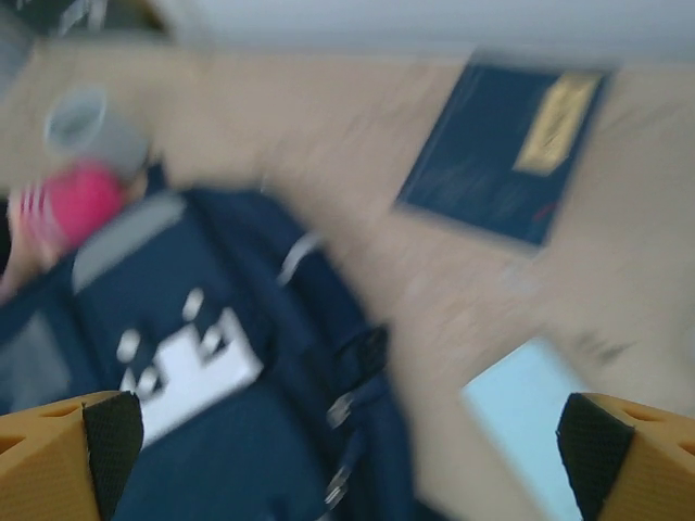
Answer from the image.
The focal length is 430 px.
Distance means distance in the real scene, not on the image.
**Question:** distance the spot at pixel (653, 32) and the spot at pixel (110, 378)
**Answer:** 52.8 cm

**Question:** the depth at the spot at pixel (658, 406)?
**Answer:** 28.5 cm

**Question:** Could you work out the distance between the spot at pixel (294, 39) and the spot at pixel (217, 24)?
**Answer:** 12.1 cm

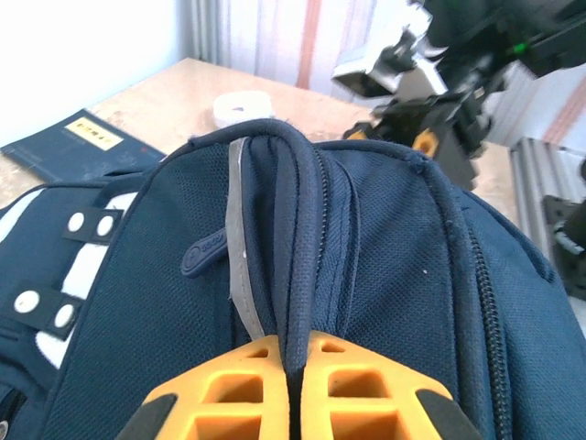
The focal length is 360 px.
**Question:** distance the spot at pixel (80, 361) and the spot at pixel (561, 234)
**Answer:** 55.5 cm

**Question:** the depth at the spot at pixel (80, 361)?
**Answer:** 12.3 cm

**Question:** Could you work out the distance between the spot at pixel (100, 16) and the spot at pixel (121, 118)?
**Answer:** 18.0 cm

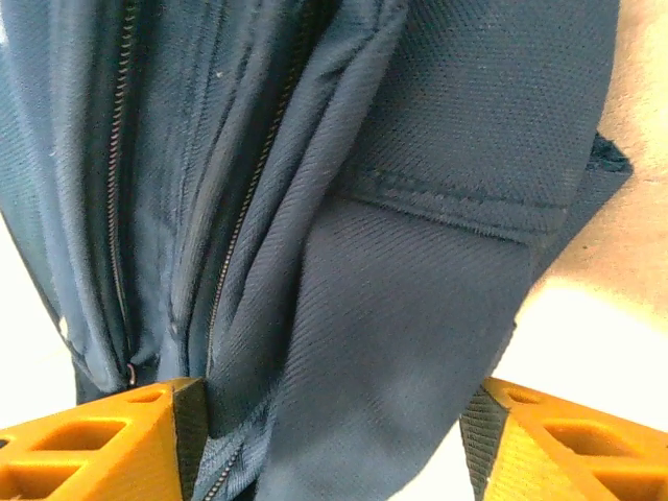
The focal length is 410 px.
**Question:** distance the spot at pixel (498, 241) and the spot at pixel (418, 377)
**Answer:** 3.2 cm

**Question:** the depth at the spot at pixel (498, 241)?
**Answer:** 7.2 cm

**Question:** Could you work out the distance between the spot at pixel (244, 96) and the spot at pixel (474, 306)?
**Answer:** 5.7 cm

